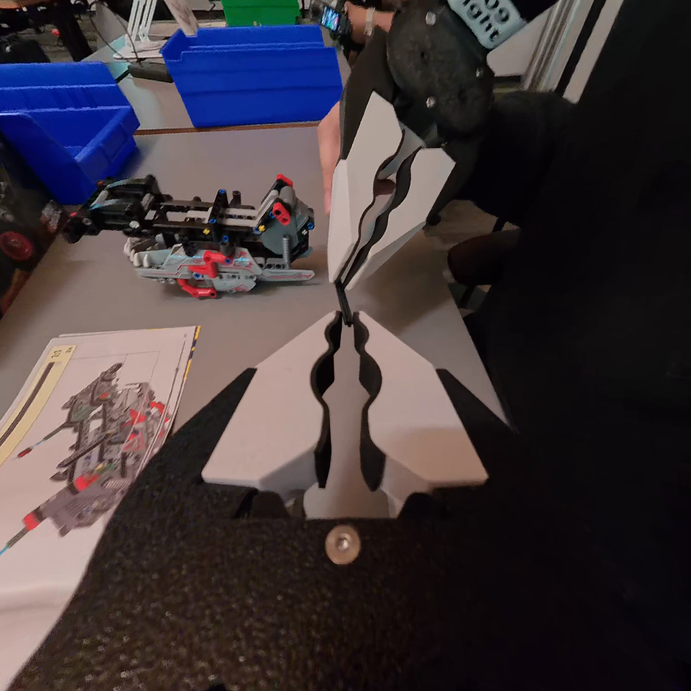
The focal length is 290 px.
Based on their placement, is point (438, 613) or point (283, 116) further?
point (283, 116)

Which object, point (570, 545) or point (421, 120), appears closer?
point (570, 545)

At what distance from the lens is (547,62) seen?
2.702m

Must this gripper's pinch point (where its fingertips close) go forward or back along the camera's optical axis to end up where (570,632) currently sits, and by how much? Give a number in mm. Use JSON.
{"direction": "back", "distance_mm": 112}

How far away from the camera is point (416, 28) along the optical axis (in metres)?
0.156

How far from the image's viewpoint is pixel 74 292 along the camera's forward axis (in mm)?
296

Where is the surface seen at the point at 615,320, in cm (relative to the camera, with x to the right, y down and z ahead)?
(14.2, -1.3, 15.2)

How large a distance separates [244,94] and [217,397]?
642mm

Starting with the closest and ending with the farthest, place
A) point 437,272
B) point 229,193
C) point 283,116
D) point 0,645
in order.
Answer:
point 0,645, point 437,272, point 229,193, point 283,116

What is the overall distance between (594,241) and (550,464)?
0.138m

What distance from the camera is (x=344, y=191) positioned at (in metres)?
0.159

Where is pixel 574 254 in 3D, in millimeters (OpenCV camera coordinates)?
(141, -56, 178)

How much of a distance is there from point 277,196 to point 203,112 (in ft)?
1.511

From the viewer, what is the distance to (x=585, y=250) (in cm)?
17.1

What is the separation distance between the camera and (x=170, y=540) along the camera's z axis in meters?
0.054

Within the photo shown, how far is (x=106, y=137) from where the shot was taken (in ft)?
1.306

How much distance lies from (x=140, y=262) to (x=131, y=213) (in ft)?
0.165

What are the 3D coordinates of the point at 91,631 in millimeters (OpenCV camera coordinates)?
(-37, 42, 43)

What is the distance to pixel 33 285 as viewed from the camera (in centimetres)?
30.2

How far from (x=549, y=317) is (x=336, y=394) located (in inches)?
6.26

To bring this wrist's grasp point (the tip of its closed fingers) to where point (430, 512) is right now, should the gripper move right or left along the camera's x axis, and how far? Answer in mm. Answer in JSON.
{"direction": "right", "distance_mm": 17}

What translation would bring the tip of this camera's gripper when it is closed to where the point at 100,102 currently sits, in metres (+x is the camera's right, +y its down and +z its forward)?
(-0.384, -0.367, 0.301)

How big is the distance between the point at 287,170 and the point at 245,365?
0.352 meters

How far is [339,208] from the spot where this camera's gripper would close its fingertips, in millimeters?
63

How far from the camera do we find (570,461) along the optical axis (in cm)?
17.3

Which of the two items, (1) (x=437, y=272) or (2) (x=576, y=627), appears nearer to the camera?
(2) (x=576, y=627)

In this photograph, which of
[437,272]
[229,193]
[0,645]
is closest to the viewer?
[0,645]
